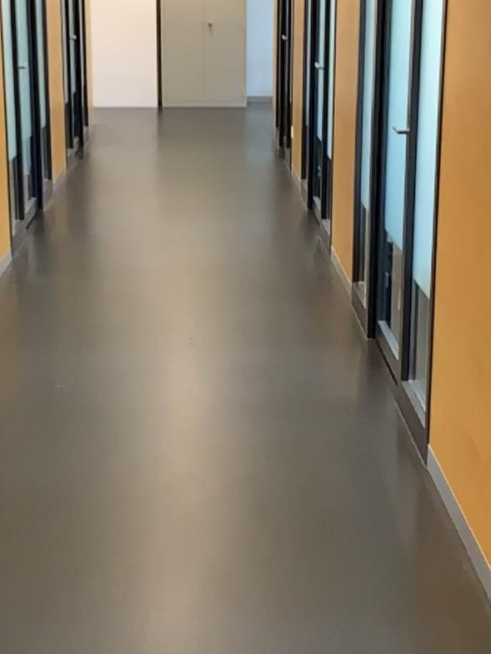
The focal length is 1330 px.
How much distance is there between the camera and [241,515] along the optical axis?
388cm

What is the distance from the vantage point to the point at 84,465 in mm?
4243

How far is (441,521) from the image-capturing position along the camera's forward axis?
386cm

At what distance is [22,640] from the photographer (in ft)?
10.4

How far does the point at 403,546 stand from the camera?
3706 millimetres

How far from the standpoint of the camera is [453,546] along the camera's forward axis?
146 inches
